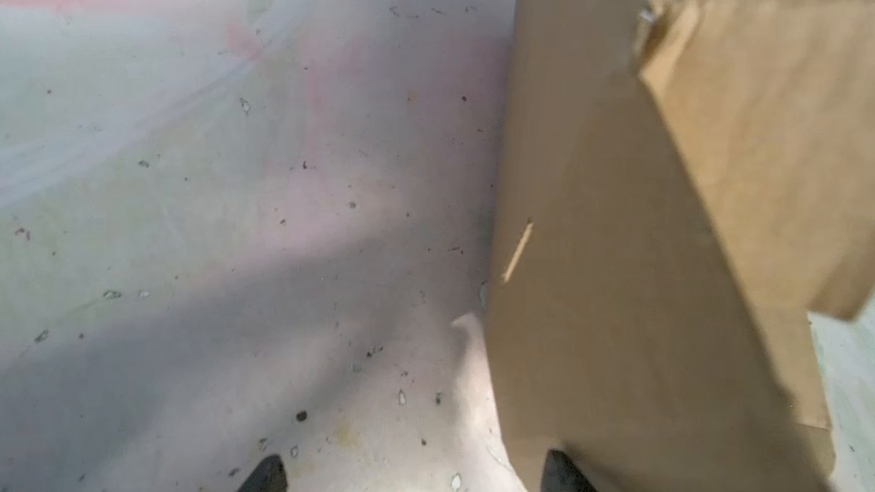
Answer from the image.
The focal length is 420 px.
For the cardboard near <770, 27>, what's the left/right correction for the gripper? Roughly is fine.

right: 4 cm

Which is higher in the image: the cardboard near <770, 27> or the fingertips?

the cardboard near <770, 27>

